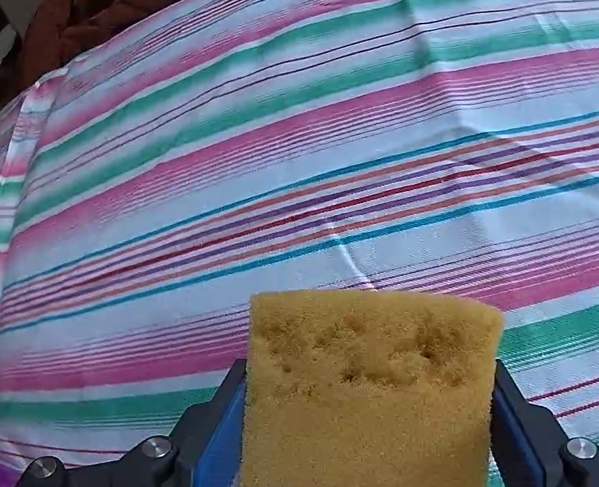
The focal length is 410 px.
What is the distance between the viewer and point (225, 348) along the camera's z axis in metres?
0.153

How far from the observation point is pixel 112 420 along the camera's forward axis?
6.43 inches

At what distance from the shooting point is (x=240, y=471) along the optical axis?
0.093 metres

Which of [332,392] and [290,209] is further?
[290,209]

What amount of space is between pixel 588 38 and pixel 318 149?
139 mm

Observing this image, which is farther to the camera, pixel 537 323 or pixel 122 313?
pixel 122 313

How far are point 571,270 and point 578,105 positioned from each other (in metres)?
0.072

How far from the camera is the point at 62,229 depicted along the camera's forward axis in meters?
0.224

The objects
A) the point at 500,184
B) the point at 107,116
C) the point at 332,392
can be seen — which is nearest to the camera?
the point at 332,392

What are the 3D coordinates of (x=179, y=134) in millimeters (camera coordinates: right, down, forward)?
(-64, -57, 207)

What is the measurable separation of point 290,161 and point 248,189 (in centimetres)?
2.2

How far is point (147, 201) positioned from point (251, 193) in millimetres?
61

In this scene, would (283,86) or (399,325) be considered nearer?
(399,325)

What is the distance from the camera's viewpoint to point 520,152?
135 millimetres

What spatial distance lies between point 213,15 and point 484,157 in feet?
0.677

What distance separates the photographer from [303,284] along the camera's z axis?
0.490 ft

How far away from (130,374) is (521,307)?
16.0 cm

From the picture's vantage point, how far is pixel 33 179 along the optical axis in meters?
0.267

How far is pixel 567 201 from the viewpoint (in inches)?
4.83

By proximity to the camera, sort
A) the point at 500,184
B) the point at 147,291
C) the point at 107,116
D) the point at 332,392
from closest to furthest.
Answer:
the point at 332,392, the point at 500,184, the point at 147,291, the point at 107,116

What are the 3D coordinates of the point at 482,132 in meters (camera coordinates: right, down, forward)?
(0.069, -0.044, 0.144)

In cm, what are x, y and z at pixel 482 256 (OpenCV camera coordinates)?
(6.1, 0.4, 12.9)

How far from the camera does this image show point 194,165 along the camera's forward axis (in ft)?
0.635
